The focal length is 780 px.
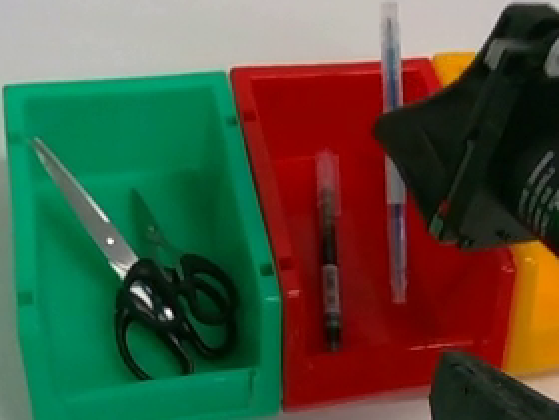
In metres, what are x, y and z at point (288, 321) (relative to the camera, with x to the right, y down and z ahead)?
(0.004, 0.051, 0.353)

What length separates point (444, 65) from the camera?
17.71 inches

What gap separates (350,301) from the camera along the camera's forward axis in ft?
1.449

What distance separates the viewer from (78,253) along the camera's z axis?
41.9 centimetres

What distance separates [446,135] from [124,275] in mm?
174

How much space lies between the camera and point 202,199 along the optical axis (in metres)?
0.448

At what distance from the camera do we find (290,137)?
0.466 metres

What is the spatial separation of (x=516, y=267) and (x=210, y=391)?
0.525 ft

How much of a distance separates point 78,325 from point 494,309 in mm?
212

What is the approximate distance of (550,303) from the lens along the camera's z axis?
418mm

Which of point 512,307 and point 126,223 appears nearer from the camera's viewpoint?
point 512,307

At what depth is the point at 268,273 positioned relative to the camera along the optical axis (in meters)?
0.359

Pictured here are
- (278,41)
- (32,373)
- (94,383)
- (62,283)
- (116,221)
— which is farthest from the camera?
(278,41)

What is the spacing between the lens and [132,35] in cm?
53.0

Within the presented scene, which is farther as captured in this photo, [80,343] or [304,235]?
[304,235]

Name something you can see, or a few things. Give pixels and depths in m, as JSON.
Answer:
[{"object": "green bin", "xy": [150, 411], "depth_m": 0.351}]

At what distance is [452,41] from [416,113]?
24.9cm

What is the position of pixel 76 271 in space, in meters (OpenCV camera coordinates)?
(-0.110, 0.033, 0.415)
